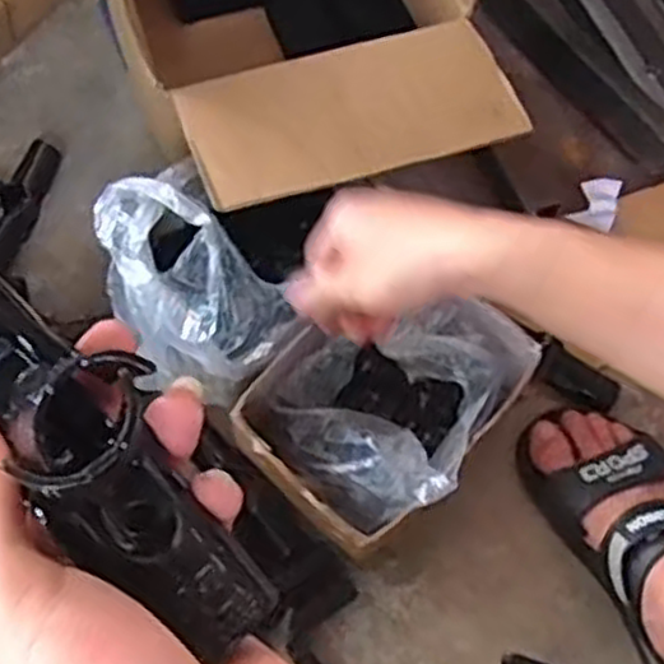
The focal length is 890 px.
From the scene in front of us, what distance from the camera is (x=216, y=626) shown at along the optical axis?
0.23 meters

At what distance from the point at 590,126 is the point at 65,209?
0.52 metres

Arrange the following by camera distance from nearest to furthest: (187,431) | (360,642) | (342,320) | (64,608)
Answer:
1. (64,608)
2. (187,431)
3. (342,320)
4. (360,642)

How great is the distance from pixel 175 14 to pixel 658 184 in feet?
1.69

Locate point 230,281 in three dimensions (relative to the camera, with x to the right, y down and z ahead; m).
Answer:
(-0.075, -0.038, 0.651)

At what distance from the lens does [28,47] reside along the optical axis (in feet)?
2.93

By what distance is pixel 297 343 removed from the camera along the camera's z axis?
0.67m

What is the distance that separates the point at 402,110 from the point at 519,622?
1.327 ft

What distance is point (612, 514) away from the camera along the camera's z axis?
0.68 meters

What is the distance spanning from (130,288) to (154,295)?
0.84 inches

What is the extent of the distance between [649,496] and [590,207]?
0.28 m

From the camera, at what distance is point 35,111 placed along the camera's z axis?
0.86 m

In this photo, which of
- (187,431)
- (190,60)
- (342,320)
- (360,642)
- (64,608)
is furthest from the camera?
(190,60)

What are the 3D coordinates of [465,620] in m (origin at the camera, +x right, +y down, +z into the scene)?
(0.101, 0.215, 0.702)

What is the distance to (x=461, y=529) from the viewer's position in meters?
0.72

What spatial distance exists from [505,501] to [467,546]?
0.05 meters

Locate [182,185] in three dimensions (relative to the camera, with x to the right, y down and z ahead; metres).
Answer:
(-0.121, -0.119, 0.709)

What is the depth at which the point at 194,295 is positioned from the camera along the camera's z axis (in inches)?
25.97

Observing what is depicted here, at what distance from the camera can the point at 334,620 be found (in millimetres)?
688

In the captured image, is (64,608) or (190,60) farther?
(190,60)

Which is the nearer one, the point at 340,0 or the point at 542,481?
the point at 542,481

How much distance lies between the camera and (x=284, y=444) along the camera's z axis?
2.250ft

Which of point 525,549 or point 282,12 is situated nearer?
point 525,549
